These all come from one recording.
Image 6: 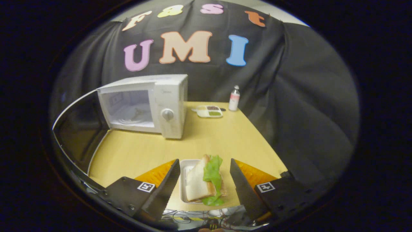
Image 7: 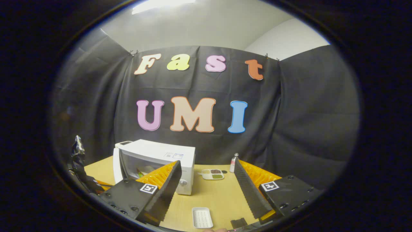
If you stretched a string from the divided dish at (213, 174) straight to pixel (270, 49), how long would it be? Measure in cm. The real-world distance between the divided dish at (213, 174) and pixel (270, 49) is approximately 205.6cm.
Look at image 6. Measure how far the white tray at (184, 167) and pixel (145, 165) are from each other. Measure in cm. The distance from the white tray at (184, 167) to pixel (145, 165) is 14.5cm.
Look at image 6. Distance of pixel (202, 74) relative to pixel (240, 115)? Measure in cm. The estimated distance from pixel (202, 74) to pixel (240, 115) is 43.5cm.
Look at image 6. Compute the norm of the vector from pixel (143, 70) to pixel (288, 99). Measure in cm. The Euclidean distance from pixel (143, 70) to pixel (288, 99) measures 118.9cm.
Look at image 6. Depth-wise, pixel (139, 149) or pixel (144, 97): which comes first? In the comparison between pixel (139, 149) and pixel (144, 97), the closer to the camera is pixel (139, 149).
